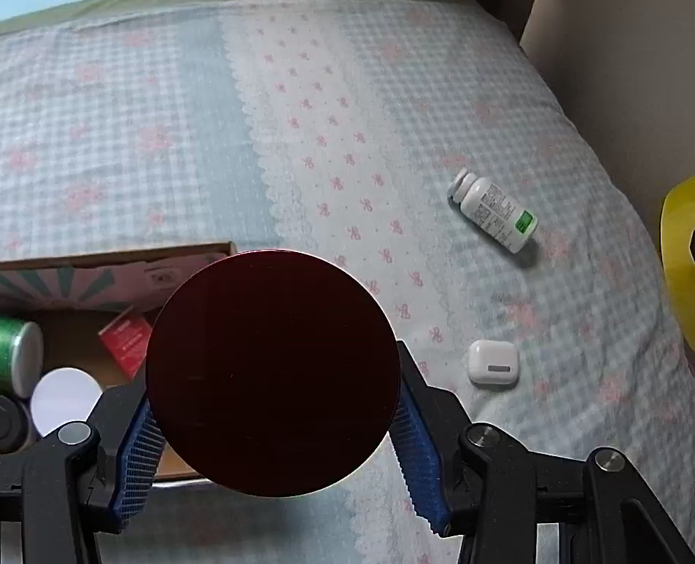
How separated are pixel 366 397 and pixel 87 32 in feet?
2.23

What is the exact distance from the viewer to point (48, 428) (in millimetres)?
289

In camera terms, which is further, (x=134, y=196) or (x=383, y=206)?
(x=383, y=206)

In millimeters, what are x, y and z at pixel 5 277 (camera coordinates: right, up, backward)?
(-278, -4, -291)

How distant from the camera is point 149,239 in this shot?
1.351 feet

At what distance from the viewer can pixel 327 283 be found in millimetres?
89

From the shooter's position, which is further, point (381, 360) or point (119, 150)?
point (119, 150)

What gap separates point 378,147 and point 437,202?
0.10 m

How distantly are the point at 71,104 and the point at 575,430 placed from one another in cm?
70.5

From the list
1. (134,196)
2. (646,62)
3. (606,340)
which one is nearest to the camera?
(134,196)

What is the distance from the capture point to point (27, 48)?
1.529 ft

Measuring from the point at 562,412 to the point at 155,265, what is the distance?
1.401ft

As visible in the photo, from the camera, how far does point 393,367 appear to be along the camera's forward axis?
90 millimetres

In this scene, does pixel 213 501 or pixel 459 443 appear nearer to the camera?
pixel 459 443

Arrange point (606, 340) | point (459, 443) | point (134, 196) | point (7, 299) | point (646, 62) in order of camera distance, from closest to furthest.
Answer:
point (459, 443), point (7, 299), point (134, 196), point (606, 340), point (646, 62)

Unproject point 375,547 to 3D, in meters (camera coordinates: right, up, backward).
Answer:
(0.033, -0.236, -0.349)

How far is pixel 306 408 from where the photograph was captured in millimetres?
87

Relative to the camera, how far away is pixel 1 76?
0.44 metres

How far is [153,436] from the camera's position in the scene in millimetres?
88

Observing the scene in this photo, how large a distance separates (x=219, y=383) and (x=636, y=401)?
544 mm

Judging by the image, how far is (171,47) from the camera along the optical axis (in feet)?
1.70

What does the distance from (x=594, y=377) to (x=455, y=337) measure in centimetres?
18.7

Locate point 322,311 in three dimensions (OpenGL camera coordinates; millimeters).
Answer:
(-5, -6, -89)
